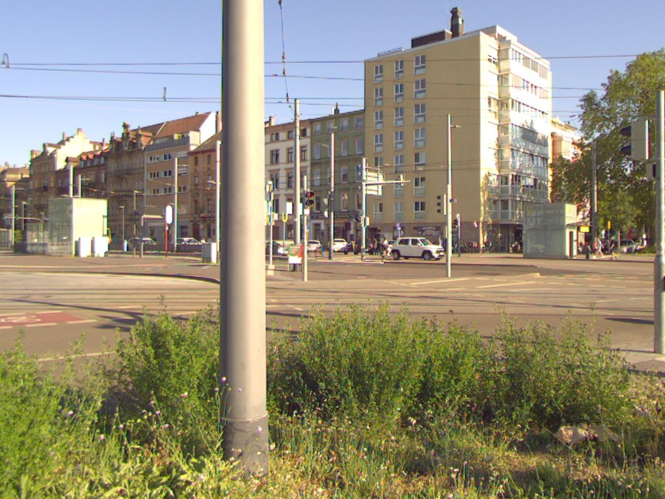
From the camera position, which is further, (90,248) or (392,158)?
(392,158)

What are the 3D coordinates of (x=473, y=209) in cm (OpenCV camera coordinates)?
(1508, -410, 6328)

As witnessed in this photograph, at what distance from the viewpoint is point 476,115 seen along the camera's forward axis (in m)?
62.8

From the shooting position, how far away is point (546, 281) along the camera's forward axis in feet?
63.9

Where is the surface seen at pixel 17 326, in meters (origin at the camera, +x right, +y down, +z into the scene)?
(-5.15, 1.21, 9.61)

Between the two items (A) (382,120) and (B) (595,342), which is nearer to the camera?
(B) (595,342)

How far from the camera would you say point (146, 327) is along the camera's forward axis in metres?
9.69

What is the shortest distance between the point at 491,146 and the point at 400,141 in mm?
10358

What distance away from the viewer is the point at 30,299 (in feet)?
44.2

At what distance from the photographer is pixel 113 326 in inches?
384

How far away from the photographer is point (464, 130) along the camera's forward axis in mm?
63710

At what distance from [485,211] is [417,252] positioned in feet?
85.0

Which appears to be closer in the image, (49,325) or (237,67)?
(237,67)

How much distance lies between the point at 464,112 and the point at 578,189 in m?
14.1

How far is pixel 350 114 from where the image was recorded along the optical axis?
74132mm

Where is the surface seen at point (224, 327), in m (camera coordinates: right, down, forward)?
(-1.77, 1.24, 9.71)

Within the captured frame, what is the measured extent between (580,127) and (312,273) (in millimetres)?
51271

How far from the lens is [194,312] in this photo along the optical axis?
14.8 feet

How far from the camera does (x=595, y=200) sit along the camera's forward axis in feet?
194

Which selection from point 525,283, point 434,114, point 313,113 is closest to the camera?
point 525,283

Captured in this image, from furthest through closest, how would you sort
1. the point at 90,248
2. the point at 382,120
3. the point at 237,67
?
1. the point at 382,120
2. the point at 90,248
3. the point at 237,67

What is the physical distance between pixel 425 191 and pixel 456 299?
54.3 meters

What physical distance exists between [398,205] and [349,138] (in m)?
11.3
